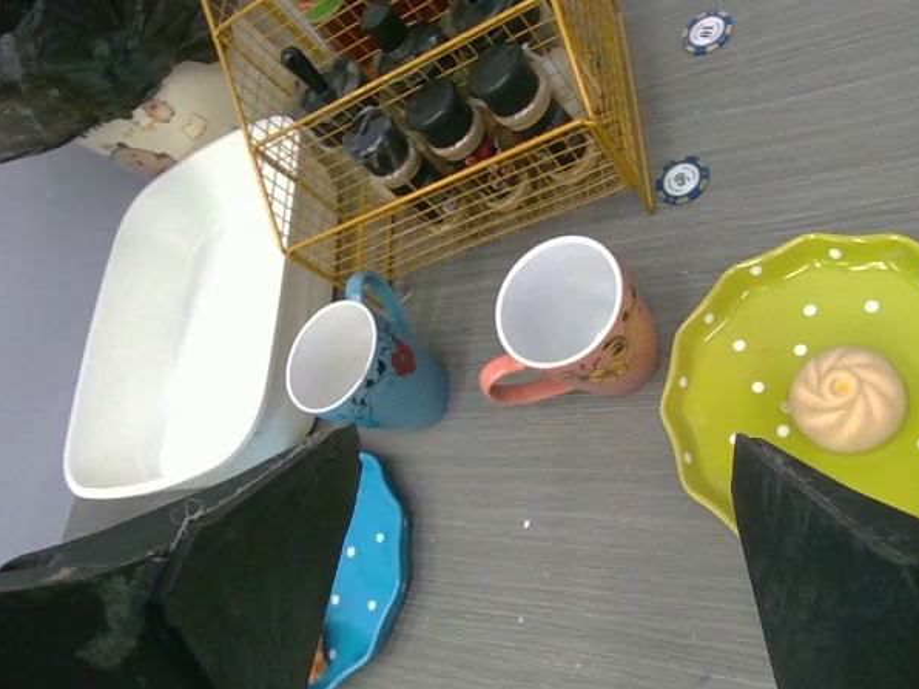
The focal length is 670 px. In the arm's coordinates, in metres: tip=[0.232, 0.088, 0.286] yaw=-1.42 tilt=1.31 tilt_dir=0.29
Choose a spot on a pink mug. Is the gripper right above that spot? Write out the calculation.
Pink mug: at (582, 307)
Going straight down, the gripper lands at: (783, 568)
Gap right in the image ≈ -0.091 m
Gap up in the image ≈ 0.158 m
Image right, in the arm's axes = (cos(yaw), sin(yaw)) = (cos(-1.42), sin(-1.42)) = (0.150, -0.989)
Image up, in the arm's axes = (-sin(yaw), cos(yaw)) = (0.989, 0.150)
Move = gap right × image right + gap up × image up = -0.091 × (0.150, -0.989) + 0.158 × (0.989, 0.150) = (0.143, 0.114) m
New position = tip + move = (0.232, 0.088) + (0.143, 0.114) = (0.375, 0.202) m
Distance to move = √(0.143² + 0.114²) = 0.183 m
Lined up (within 0.02 m)? 0.183 ≥ 0.02, so no
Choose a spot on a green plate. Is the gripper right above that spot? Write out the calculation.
Green plate: at (862, 292)
Going straight down, the gripper lands at: (783, 568)
Gap right in the image ≈ 0.067 m
Gap up in the image ≈ 0.154 m
Image right, in the arm's axes = (cos(yaw), sin(yaw)) = (cos(-1.42), sin(-1.42)) = (0.150, -0.989)
Image up, in the arm's axes = (-sin(yaw), cos(yaw)) = (0.989, 0.150)
Move = gap right × image right + gap up × image up = 0.067 × (0.150, -0.989) + 0.154 × (0.989, 0.150) = (0.162, -0.043) m
New position = tip + move = (0.232, 0.088) + (0.162, -0.043) = (0.394, 0.045) m
Distance to move = √(0.162² + (-0.043)²) = 0.168 m
Lined up (within 0.02 m)? 0.168 ≥ 0.02, so no
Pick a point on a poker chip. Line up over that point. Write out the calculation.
Poker chip: at (685, 176)
Going straight down, the gripper lands at: (783, 568)
Gap right in the image ≈ -0.034 m
Gap up in the image ≈ 0.278 m
Image right, in the arm's axes = (cos(yaw), sin(yaw)) = (cos(-1.42), sin(-1.42)) = (0.150, -0.989)
Image up, in the arm's axes = (-sin(yaw), cos(yaw)) = (0.989, 0.150)
Move = gap right × image right + gap up × image up = -0.034 × (0.150, -0.989) + 0.278 × (0.989, 0.150) = (0.270, 0.075) m
New position = tip + move = (0.232, 0.088) + (0.270, 0.075) = (0.502, 0.163) m
Distance to move = √(0.270² + 0.075²) = 0.280 m
Lined up already (within 0.02 m)? 0.280 ≥ 0.02, so no
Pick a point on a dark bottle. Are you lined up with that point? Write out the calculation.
Dark bottle: at (444, 119)
Going straight down, the gripper lands at: (783, 568)
Gap right in the image ≈ -0.151 m
Gap up in the image ≈ 0.273 m
Image right, in the arm's axes = (cos(yaw), sin(yaw)) = (cos(-1.42), sin(-1.42)) = (0.150, -0.989)
Image up, in the arm's axes = (-sin(yaw), cos(yaw)) = (0.989, 0.150)
Move = gap right × image right + gap up × image up = -0.151 × (0.150, -0.989) + 0.273 × (0.989, 0.150) = (0.247, 0.190) m
New position = tip + move = (0.232, 0.088) + (0.247, 0.190) = (0.479, 0.278) m
Distance to move = √(0.247² + 0.190²) = 0.312 m
Lined up (within 0.02 m)? 0.312 ≥ 0.02, so no
